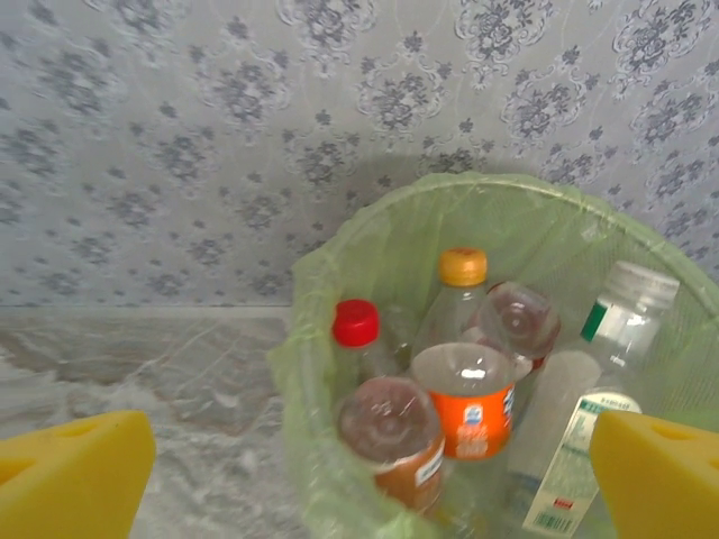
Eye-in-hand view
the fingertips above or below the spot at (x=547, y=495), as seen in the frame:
above
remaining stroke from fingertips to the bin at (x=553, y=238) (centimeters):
24.3
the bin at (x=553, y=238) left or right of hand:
right
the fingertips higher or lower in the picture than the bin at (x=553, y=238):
lower
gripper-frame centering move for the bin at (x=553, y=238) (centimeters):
right 13.8, down 5.0
